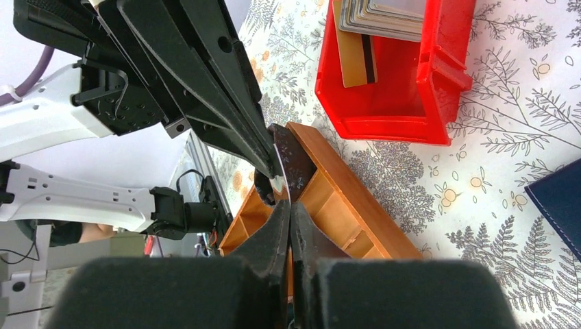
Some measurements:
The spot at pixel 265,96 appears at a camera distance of 0.528 metres.
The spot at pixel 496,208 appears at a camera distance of 0.235 metres.
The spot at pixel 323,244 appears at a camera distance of 0.087 metres.
